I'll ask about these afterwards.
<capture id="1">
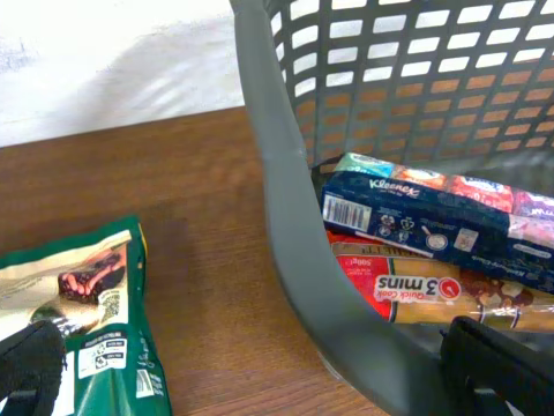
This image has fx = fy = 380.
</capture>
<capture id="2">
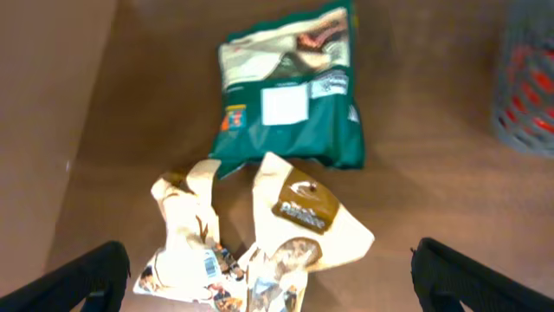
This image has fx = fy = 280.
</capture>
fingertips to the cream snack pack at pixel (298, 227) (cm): 21.3
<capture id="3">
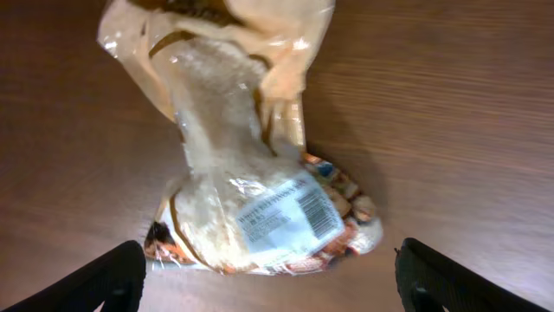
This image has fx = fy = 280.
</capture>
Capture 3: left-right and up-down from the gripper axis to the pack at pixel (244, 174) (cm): 1.6 to the left, 0.3 up
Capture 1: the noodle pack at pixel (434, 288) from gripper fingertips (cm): 28.1
